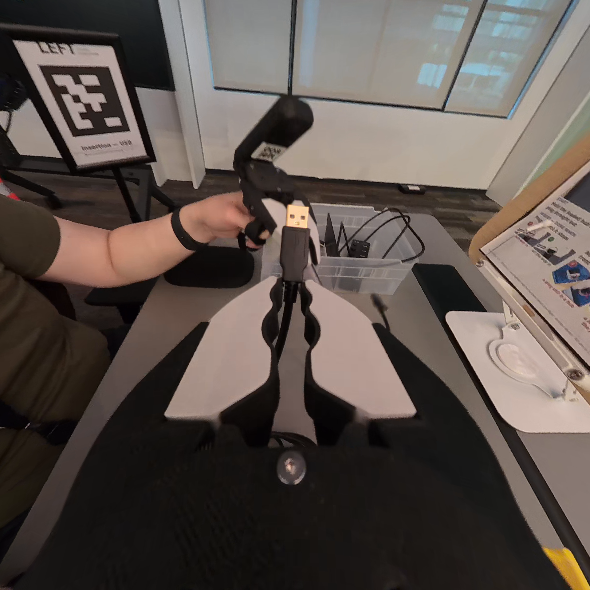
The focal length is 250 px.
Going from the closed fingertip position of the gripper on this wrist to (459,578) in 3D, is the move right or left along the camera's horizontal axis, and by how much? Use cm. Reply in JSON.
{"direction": "right", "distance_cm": 2.6}

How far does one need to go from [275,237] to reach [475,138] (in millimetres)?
3438

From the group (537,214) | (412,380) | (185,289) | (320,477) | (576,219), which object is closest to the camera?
(320,477)

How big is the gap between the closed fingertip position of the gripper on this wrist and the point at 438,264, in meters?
0.609

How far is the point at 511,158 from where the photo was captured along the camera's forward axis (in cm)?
271.3

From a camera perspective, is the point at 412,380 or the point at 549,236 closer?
the point at 412,380

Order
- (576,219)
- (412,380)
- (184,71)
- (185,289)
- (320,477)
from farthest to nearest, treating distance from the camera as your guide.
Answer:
(184,71), (185,289), (576,219), (412,380), (320,477)

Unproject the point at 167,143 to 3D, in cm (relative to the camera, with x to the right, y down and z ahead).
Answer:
(-120.7, -143.8, 235.2)

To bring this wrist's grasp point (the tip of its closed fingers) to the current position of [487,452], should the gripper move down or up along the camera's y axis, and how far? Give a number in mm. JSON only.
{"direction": "down", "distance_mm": 42}

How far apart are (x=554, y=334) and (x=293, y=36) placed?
9.514ft

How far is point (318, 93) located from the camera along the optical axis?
93.33 inches

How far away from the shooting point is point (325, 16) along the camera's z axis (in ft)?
6.676

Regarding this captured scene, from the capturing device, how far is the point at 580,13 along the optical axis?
2.019 meters

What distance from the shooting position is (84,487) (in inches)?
2.00

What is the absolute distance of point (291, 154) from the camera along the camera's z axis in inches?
104.84

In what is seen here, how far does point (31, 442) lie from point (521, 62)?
3.882 m

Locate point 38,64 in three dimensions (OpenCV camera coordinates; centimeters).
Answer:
(-60.4, -54.2, 58.4)

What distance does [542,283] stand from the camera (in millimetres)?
328

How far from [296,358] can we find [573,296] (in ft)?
1.200

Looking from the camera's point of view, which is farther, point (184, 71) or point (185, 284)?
point (184, 71)

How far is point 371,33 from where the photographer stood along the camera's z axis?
2.116 m

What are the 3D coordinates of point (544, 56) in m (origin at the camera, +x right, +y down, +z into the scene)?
(2.233, -2.131, 2.211)

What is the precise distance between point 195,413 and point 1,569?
375 millimetres

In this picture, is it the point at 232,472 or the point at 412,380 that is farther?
the point at 412,380

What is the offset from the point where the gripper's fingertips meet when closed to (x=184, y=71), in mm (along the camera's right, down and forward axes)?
(-925, -1872, 1936)

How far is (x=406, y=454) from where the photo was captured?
56 mm

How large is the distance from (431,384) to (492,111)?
3.664m
